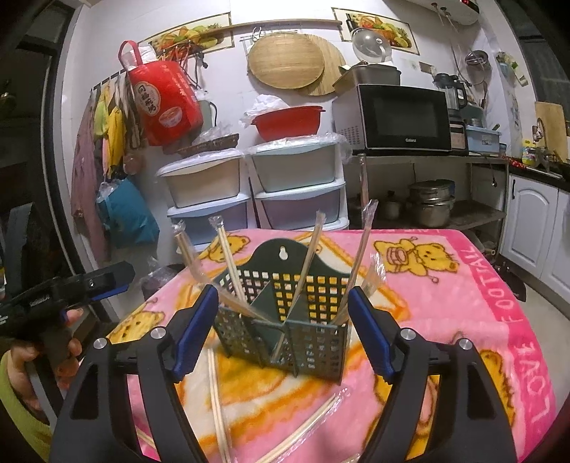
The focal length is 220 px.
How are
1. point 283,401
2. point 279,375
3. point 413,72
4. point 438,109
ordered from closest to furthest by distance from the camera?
point 283,401, point 279,375, point 438,109, point 413,72

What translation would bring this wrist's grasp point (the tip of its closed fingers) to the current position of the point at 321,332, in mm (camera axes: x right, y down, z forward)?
(36, 59, 66)

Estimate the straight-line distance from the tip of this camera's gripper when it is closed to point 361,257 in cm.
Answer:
9.2

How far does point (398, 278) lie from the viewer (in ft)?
1.284

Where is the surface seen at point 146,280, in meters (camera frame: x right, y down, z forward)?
(-0.702, 0.239, 0.956)

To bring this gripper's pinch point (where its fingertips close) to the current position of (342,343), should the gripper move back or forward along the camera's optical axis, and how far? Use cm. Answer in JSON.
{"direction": "forward", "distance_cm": 6.2}

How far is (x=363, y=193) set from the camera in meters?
0.745

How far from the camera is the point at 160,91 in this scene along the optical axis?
2.120 ft

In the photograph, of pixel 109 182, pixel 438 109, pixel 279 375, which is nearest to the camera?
pixel 279 375

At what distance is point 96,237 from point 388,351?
4.590 feet

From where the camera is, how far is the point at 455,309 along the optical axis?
0.269 m

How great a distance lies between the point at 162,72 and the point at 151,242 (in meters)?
0.853

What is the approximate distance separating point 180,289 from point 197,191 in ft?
1.392

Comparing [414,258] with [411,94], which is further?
[411,94]

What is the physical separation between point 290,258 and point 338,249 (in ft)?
1.053

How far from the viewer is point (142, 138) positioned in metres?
0.899

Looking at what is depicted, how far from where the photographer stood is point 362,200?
0.762 meters

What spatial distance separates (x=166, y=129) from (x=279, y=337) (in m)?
0.932

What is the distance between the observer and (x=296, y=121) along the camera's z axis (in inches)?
28.23

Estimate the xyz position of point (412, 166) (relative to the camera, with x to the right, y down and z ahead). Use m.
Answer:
(0.788, -0.413, 1.113)

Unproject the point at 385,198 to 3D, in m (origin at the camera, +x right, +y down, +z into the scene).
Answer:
(0.541, -0.191, 1.053)

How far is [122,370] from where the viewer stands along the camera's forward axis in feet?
0.186

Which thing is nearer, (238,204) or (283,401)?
(283,401)

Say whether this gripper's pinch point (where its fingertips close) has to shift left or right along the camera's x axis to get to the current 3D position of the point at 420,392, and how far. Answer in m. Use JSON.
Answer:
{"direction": "right", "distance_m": 0.042}

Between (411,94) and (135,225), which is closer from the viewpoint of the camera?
(411,94)

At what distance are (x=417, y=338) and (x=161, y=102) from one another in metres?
1.009

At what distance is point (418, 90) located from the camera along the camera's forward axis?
0.587 metres
